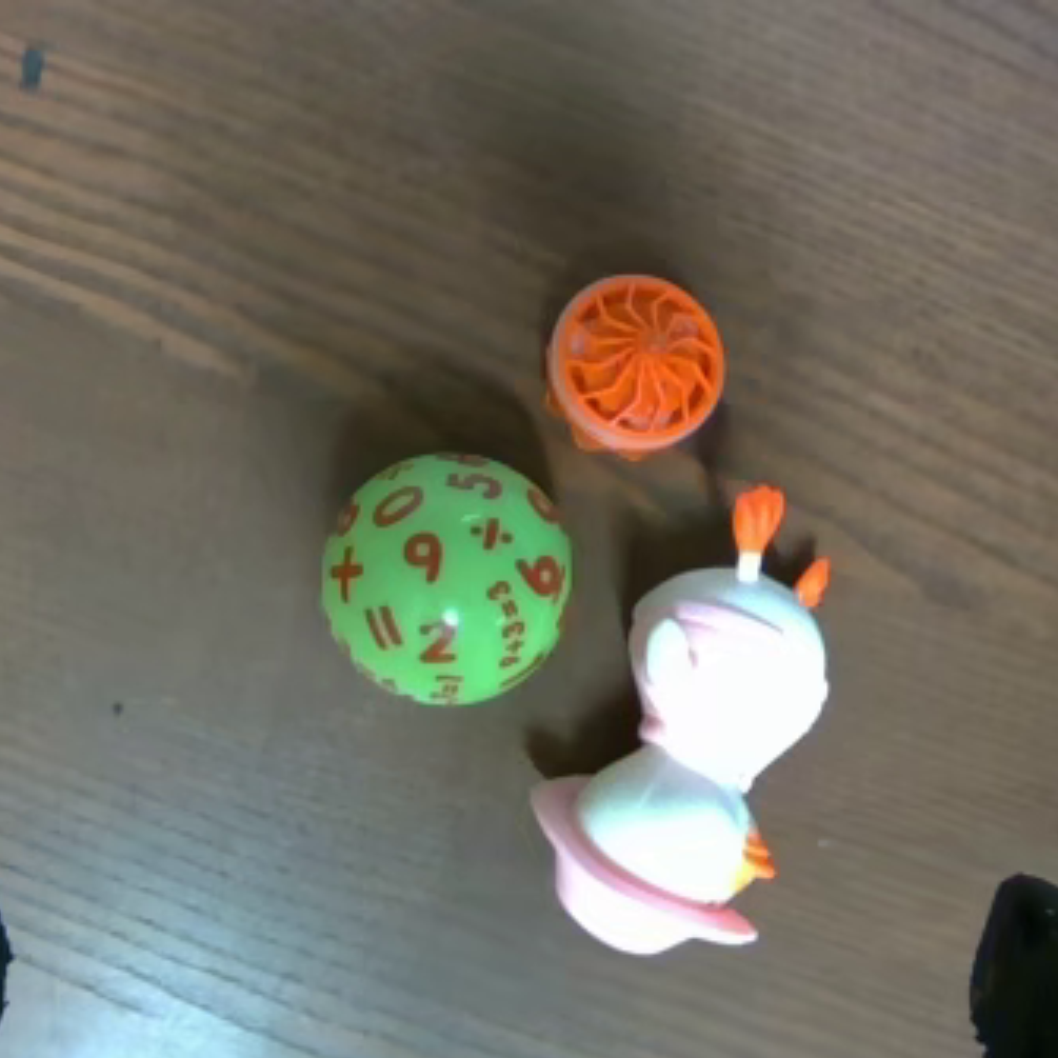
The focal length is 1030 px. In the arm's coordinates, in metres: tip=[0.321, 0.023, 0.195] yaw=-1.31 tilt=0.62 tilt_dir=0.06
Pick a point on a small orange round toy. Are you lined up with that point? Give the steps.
Small orange round toy: at (636, 348)
Where the gripper would land if lowered straight down: (364, 789)
Error right in the picture ≈ 0.075 m
Error up in the picture ≈ 0.126 m
Picture right, in the arm's axes = (cos(yaw), sin(yaw)) = (cos(-1.31), sin(-1.31)) = (0.258, -0.966)
Picture up, in the arm's axes = (-sin(yaw), cos(yaw)) = (0.966, 0.258)
Move = error right × picture right + error up × picture up = 0.075 × (0.258, -0.966) + 0.126 × (0.966, 0.258) = (0.141, -0.040) m
Goal = tip + move = (0.321, 0.023) + (0.141, -0.040) = (0.462, -0.017) m
Length of the move = √(0.141² + (-0.040)²) = 0.147 m
Lined up (within 0.02 m)? 0.147 ≥ 0.02, so no
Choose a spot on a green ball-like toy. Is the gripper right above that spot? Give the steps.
Green ball-like toy: at (446, 551)
Where the gripper would land if lowered straight down: (364, 789)
Error right in the picture ≈ 0.016 m
Error up in the picture ≈ 0.059 m
Picture right, in the arm's axes = (cos(yaw), sin(yaw)) = (cos(-1.31), sin(-1.31)) = (0.258, -0.966)
Picture up, in the arm's axes = (-sin(yaw), cos(yaw)) = (0.966, 0.258)
Move = error right × picture right + error up × picture up = 0.016 × (0.258, -0.966) + 0.059 × (0.966, 0.258) = (0.061, 0.000) m
Goal = tip + move = (0.321, 0.023) + (0.061, 0.000) = (0.382, 0.023) m
Length of the move = √(0.061² + 0.000²) = 0.061 m
Lined up (within 0.02 m)? 0.061 ≥ 0.02, so no
